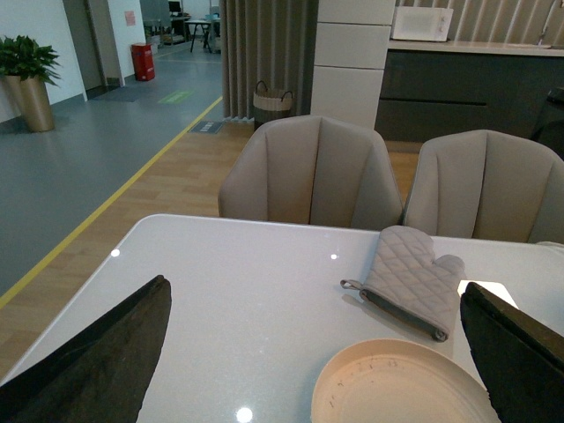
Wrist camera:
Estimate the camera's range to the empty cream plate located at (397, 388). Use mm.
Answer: 434mm
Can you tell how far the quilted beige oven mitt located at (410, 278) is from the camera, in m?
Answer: 0.58m
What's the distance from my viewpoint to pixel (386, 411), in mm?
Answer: 409mm
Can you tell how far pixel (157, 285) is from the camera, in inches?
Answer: 4in
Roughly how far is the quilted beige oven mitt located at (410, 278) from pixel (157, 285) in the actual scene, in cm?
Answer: 56cm
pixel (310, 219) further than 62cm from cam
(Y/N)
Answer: Y
